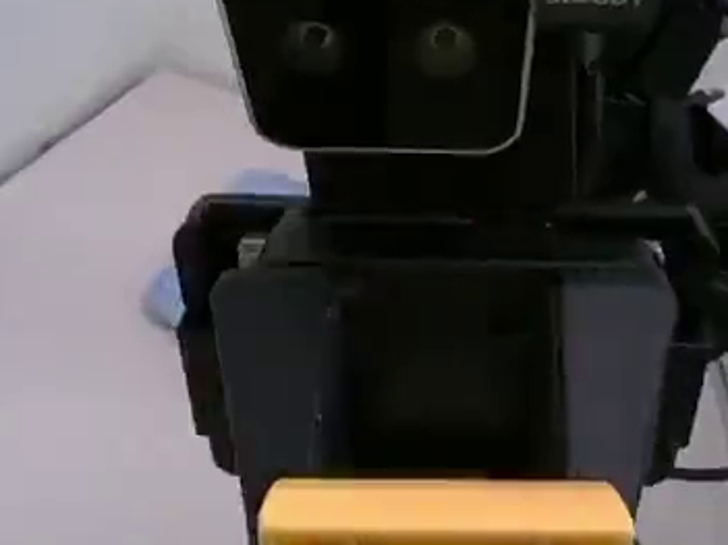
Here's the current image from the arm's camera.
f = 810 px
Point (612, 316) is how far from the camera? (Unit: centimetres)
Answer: 12.2 centimetres.
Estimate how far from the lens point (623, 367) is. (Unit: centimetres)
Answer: 11.7 centimetres.
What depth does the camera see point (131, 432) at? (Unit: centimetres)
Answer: 53.6 centimetres.
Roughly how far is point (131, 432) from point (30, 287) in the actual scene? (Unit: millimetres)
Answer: 161 millimetres.
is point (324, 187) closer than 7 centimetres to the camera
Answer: Nope.
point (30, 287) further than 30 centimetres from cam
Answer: Yep.
